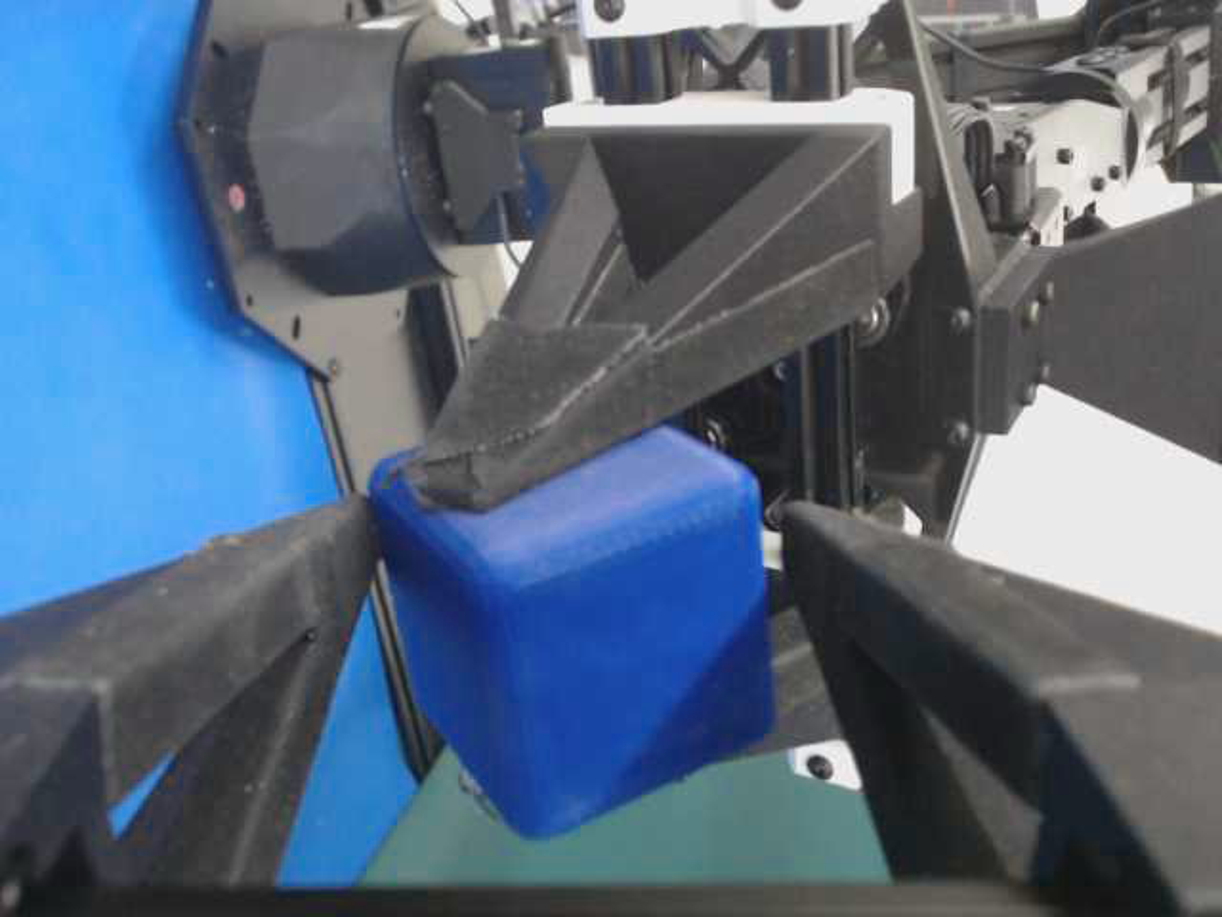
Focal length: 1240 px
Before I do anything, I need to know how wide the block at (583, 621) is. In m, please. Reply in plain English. About 0.048 m across.
